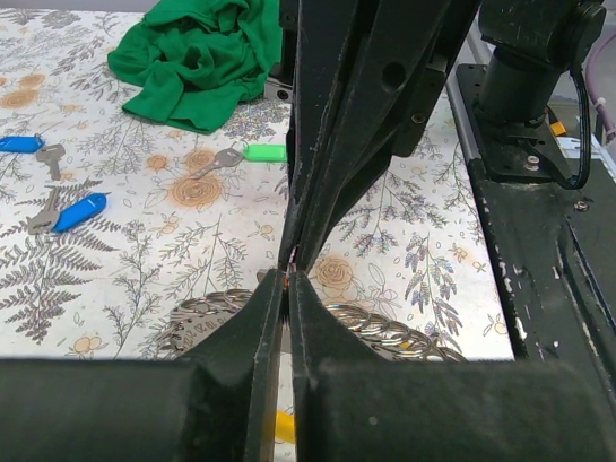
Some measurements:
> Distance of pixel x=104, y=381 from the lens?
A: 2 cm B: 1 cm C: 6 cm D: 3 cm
D
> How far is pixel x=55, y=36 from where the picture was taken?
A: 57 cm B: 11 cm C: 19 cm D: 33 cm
A
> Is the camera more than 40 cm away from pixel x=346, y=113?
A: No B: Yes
A
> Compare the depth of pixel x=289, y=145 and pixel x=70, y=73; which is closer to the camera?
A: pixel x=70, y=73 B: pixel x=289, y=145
B
